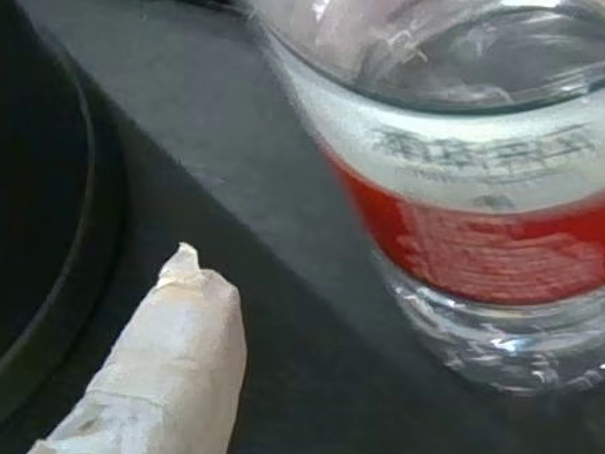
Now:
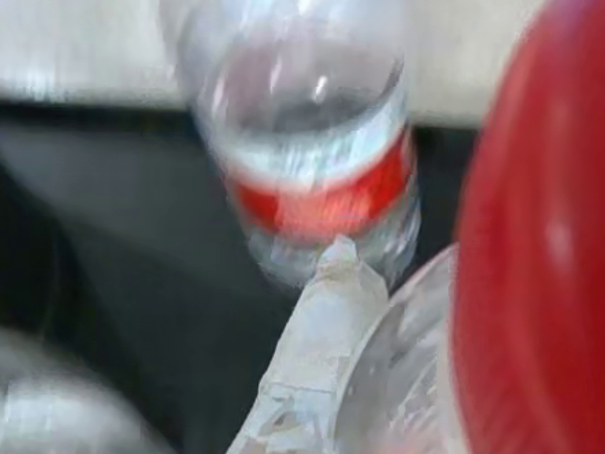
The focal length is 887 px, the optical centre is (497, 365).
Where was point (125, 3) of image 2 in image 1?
out of view
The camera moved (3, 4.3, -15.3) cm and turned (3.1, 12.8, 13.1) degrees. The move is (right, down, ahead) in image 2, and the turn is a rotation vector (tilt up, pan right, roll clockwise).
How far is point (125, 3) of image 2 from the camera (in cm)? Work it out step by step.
Match in image 1: out of view, so can't triangulate
Depth: about 39.0 cm
